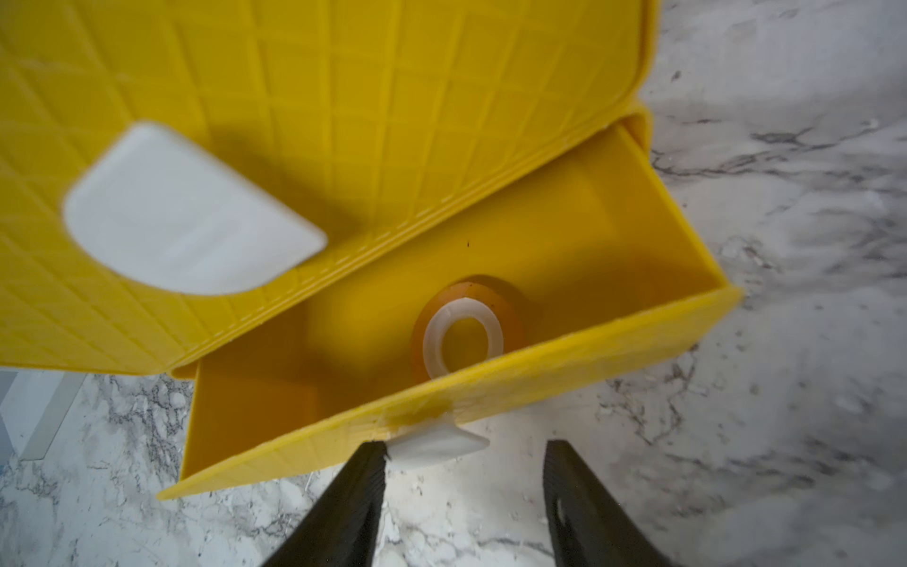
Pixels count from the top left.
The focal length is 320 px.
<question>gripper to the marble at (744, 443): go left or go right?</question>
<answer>right</answer>
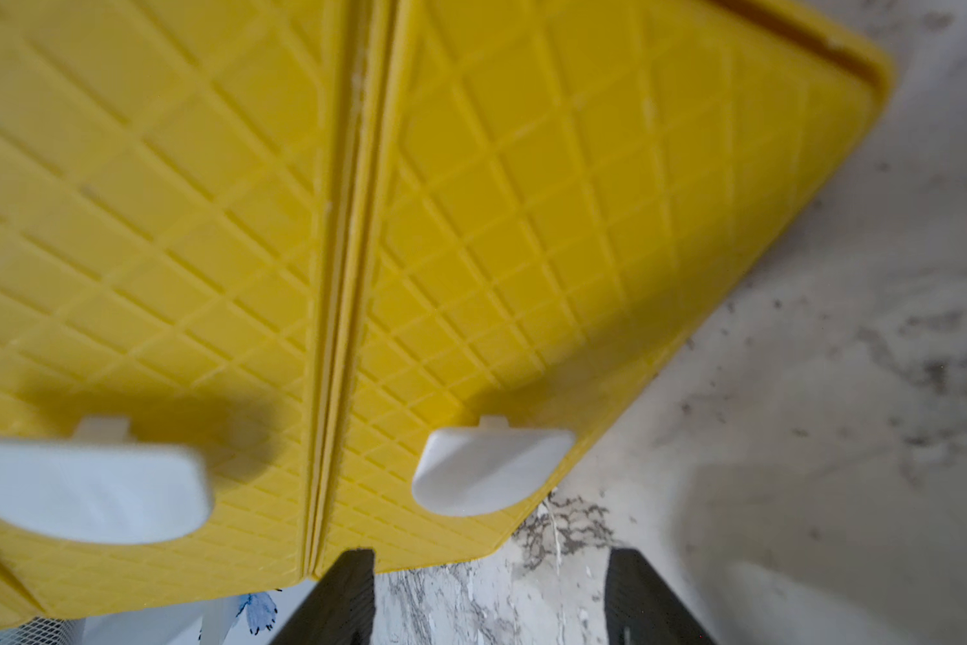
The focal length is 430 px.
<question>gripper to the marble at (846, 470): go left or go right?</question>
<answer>right</answer>
